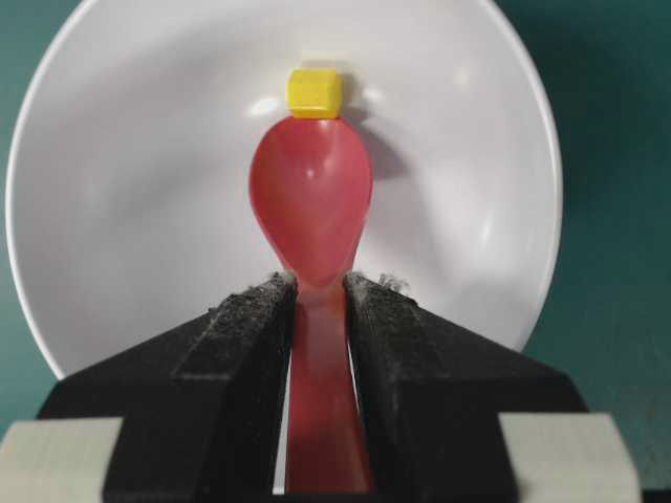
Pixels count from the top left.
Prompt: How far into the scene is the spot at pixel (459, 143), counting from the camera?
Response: 20.6 cm.

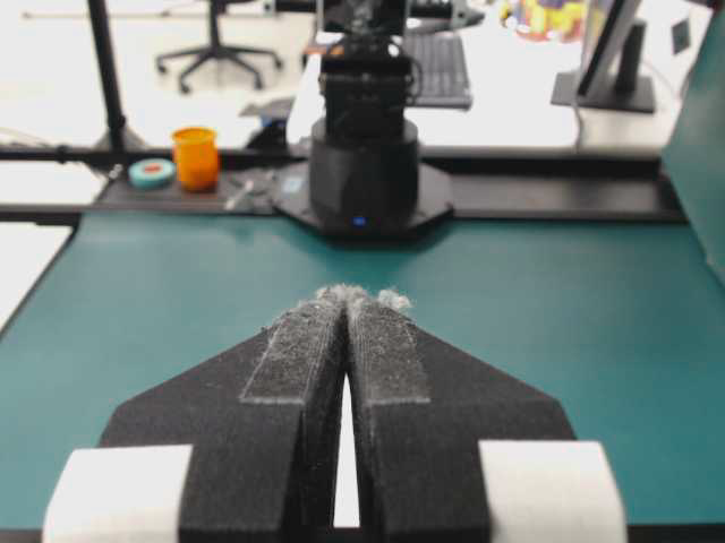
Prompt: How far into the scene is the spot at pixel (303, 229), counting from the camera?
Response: 82.3 cm.

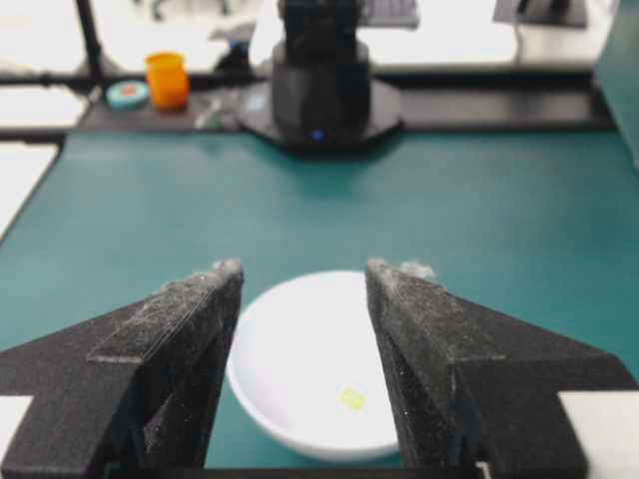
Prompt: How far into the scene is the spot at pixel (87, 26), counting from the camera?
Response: 90.0 cm.

